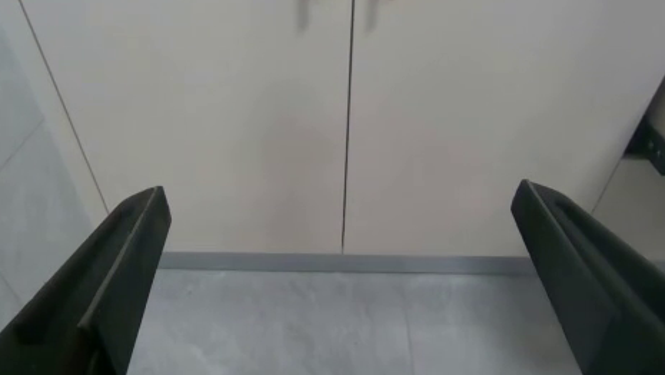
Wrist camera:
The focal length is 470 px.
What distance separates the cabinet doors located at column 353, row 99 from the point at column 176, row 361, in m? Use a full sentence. The cabinet doors located at column 353, row 99 and the point at column 176, row 361 sit about 0.566 m from each other.
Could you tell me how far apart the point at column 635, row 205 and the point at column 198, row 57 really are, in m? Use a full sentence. The straight-line distance between the point at column 635, row 205 and the point at column 198, row 57 is 0.741 m.
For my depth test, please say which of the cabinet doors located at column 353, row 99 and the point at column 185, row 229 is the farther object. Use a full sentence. Comparing how far the cabinet doors located at column 353, row 99 and the point at column 185, row 229 are from the camera, the farther is the point at column 185, row 229.
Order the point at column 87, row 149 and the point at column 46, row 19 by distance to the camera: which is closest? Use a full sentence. Depth-wise, of the point at column 87, row 149 and the point at column 46, row 19, the nearer is the point at column 46, row 19.
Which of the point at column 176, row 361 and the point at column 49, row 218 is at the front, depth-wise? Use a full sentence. Of the two, the point at column 176, row 361 and the point at column 49, row 218, the one nearest the camera is the point at column 49, row 218.
